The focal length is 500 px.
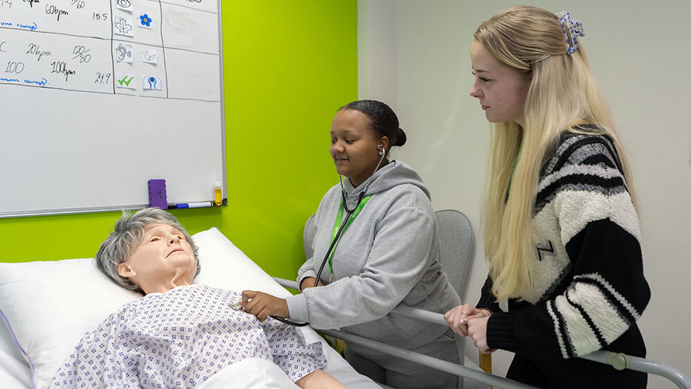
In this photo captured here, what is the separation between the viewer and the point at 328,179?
9.07 ft

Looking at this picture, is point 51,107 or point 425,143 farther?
point 425,143

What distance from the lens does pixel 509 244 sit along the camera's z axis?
1.08 meters

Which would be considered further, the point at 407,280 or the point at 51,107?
the point at 51,107

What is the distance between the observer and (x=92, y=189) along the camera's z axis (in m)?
1.92

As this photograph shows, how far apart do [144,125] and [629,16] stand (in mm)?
2056

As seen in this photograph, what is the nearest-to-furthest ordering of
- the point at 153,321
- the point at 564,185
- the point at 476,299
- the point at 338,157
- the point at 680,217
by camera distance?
1. the point at 564,185
2. the point at 153,321
3. the point at 338,157
4. the point at 680,217
5. the point at 476,299

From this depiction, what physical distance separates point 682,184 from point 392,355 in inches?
52.8

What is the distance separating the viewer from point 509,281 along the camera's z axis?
109 cm

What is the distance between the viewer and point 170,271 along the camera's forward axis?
144cm

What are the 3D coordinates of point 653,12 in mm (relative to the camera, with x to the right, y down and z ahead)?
(1228, -725, 1978)

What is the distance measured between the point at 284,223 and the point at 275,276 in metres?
0.27

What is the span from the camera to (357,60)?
2.89 meters

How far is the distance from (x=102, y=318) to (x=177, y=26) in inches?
51.4

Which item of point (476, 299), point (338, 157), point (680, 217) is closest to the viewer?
point (338, 157)

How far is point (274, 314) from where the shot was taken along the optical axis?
4.40ft

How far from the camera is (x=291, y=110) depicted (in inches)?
101

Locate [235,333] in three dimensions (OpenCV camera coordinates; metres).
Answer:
(-0.28, 0.36, 1.27)

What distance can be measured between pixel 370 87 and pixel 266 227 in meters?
1.03

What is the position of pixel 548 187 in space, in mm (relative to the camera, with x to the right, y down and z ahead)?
(412, -14, 1005)

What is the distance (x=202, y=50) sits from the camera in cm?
221

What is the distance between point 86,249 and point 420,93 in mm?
1914
